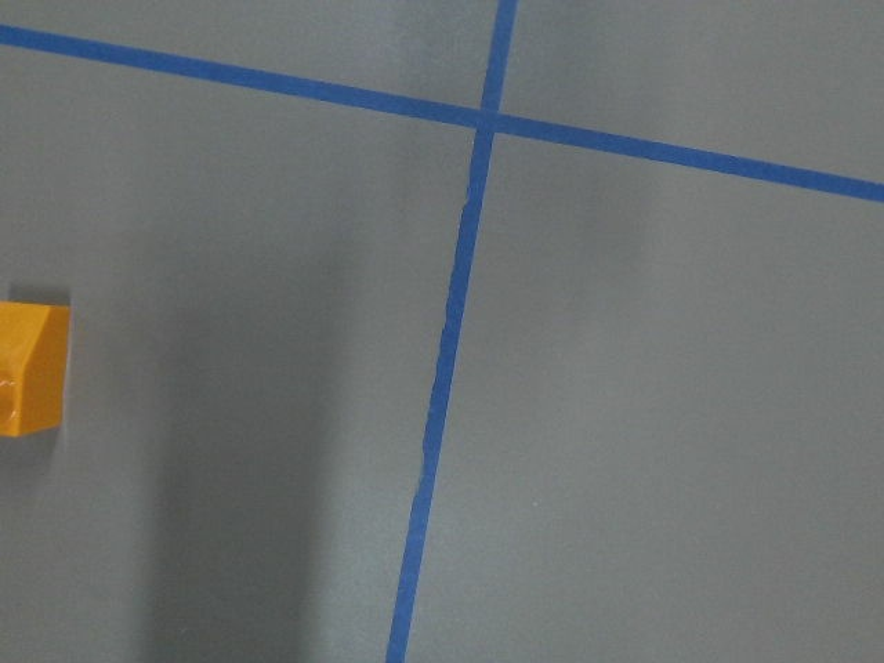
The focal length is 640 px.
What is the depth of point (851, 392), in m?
0.356
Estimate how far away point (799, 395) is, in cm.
35.5
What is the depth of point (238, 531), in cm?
34.2
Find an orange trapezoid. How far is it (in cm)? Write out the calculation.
Pixel: (29, 370)
Opposite edges: (35, 304), (35, 431)
Size in the image = 431 - 304 = 127 px
Physical size ≈ 6.3 cm
Distance = focal length × physical size / size in the image = 640 × 6.3 / 127 = 31.7 cm
